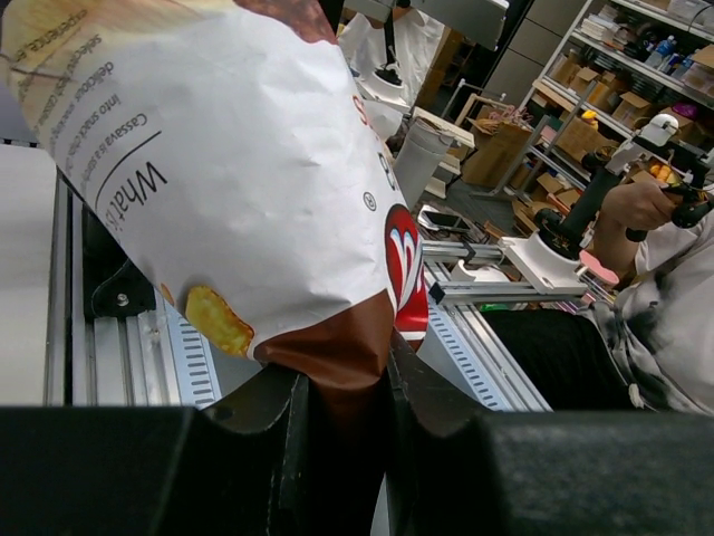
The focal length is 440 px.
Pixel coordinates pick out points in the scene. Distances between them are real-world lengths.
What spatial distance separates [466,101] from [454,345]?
3.413 metres

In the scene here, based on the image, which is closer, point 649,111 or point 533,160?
point 649,111

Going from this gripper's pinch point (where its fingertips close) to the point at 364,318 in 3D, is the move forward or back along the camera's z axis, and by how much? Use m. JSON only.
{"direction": "back", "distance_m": 0.051}

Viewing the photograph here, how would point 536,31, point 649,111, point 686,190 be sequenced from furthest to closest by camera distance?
point 536,31, point 649,111, point 686,190

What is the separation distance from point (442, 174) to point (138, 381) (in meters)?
2.818

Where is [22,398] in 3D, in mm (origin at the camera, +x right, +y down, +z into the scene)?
(-292, 109, 373)

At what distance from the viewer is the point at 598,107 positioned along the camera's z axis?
3.396 metres

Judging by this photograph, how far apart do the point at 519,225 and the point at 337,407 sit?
3416mm

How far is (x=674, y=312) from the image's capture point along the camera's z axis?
3.020ft

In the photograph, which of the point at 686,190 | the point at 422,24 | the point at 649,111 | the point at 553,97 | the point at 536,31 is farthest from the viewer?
the point at 536,31

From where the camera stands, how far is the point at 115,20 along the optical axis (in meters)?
0.093

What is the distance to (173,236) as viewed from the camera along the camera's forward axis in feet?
0.321

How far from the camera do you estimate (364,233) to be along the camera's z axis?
0.103m

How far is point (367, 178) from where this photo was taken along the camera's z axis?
0.108 metres

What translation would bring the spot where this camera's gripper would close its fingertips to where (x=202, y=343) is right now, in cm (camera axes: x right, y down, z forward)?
(-17.3, 6.1, 33.7)

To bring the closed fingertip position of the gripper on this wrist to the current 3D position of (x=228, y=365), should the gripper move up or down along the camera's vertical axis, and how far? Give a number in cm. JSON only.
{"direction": "down", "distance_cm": 8.4}

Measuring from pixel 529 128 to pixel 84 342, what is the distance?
12.002 feet

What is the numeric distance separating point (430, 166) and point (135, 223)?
0.799m

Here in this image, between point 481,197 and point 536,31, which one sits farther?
point 536,31

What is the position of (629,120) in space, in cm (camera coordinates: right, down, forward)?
(202.7, -113.6, 321.6)

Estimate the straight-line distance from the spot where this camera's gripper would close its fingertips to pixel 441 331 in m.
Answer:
0.546

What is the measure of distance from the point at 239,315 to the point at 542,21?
5005mm

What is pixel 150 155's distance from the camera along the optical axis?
9.5 centimetres

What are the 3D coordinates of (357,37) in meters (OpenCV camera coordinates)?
(-0.004, -0.877, 1.616)

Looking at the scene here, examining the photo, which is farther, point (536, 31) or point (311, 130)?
point (536, 31)

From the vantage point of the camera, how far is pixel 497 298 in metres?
0.793

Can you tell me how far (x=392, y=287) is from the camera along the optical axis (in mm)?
108
